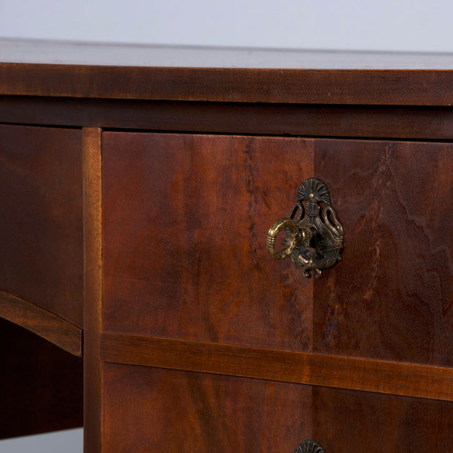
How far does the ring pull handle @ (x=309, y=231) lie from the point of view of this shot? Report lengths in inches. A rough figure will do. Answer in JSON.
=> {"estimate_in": 37}
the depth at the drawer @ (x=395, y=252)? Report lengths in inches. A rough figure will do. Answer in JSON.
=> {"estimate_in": 36}
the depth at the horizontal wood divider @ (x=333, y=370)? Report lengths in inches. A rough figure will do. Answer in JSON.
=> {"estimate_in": 38}
